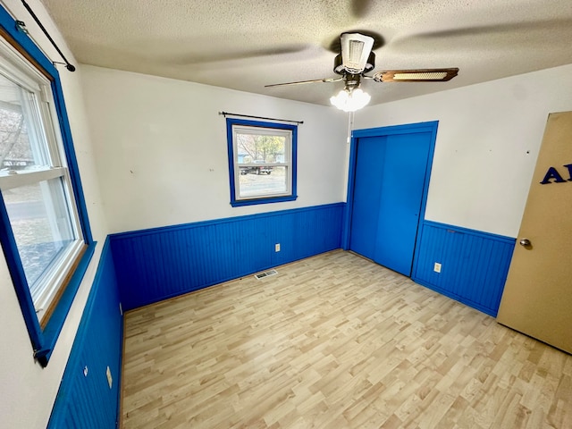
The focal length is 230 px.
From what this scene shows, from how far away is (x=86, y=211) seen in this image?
154 centimetres

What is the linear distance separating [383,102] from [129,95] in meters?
3.05

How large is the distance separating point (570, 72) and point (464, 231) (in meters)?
1.56

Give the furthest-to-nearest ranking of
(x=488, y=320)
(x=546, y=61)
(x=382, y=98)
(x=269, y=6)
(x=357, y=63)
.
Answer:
(x=382, y=98) > (x=488, y=320) > (x=546, y=61) > (x=357, y=63) > (x=269, y=6)

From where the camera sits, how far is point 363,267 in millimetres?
3568

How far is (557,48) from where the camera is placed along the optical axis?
163cm

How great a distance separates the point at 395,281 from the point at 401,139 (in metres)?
1.93

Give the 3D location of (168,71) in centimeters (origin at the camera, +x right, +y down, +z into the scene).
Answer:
(-109, -133, 214)

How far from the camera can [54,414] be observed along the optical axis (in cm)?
69

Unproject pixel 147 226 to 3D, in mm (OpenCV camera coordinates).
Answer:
(-1485, 129, 2473)

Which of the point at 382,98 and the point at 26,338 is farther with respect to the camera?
the point at 382,98

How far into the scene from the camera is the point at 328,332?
87.9 inches

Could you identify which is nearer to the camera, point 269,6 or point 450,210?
point 269,6

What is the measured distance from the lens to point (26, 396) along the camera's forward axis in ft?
1.89

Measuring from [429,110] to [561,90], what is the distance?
1055 millimetres

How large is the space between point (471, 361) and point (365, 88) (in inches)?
109

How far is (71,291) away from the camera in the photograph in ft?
3.30

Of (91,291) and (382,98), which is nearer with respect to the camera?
(91,291)

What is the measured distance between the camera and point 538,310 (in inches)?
83.7

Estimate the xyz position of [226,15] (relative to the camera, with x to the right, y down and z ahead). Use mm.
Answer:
(-334, -1117, 1300)

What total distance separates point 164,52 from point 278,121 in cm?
158

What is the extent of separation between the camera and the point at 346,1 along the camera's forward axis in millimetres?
1169

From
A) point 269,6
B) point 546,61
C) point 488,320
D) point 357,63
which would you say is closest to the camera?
point 269,6
